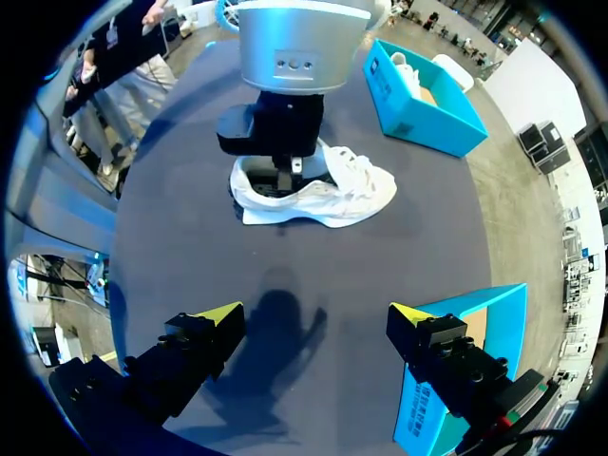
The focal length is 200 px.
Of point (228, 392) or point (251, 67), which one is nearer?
point (251, 67)

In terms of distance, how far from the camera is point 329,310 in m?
0.324

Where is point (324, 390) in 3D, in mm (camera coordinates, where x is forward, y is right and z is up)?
(284, 13, -288)

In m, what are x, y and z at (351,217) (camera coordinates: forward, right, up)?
(0.336, 0.059, 0.028)

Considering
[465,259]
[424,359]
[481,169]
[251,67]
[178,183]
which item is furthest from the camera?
[481,169]

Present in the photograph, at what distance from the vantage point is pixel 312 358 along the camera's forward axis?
29.8 centimetres

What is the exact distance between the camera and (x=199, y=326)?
70 millimetres

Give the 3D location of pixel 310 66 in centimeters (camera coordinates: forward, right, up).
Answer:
(10.3, -0.5, 11.6)

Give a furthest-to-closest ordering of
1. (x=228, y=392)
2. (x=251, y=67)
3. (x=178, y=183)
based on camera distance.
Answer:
(x=178, y=183) > (x=228, y=392) > (x=251, y=67)

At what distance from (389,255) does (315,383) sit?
0.918 ft

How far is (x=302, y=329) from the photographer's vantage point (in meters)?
0.309

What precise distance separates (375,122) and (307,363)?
567 millimetres

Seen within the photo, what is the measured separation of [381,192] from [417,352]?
0.288 metres

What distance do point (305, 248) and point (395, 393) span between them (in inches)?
14.44

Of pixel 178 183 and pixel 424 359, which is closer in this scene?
pixel 424 359

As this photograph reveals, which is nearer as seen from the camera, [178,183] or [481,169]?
[178,183]

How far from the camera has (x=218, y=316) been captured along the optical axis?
87 mm

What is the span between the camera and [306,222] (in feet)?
1.162

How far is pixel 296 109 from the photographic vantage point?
15.2 centimetres

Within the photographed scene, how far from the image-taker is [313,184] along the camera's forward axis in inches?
9.86

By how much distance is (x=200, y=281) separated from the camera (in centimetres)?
29.7

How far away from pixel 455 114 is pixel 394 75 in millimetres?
302

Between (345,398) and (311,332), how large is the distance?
0.538 feet
